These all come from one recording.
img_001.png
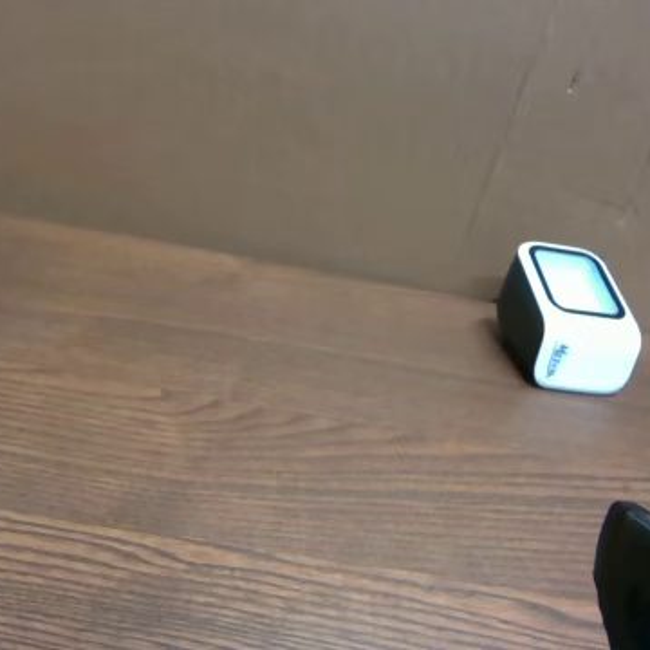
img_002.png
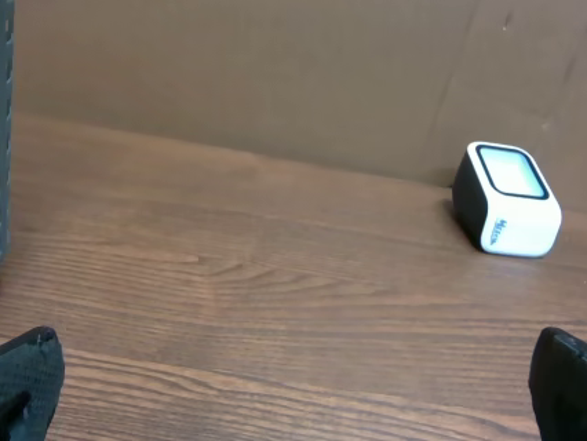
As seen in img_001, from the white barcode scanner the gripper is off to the left.
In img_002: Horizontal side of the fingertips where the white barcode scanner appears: right
